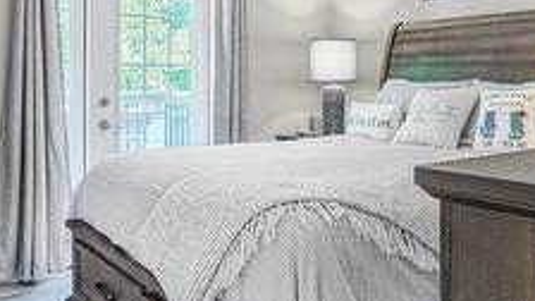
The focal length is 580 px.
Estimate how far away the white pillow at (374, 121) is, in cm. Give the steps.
Endpoints: (346, 121), (401, 121)
Actual size ≈ 33.5 cm
Size in the image = 401 - 346 = 55 px
Distance from the camera = focal length * actual size / size in the image = 580 * 33.5 / 55 = 353.3 cm
